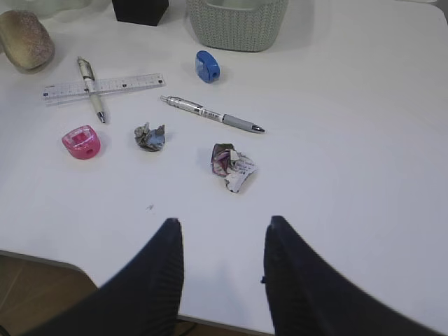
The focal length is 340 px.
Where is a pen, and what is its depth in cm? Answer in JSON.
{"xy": [176, 101], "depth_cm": 46.0}
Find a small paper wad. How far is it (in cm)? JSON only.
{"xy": [231, 164], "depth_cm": 38.8}
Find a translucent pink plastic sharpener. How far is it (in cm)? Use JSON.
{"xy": [81, 141], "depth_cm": 40.9}
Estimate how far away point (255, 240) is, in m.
0.350
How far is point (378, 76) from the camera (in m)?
0.505
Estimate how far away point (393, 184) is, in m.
0.390
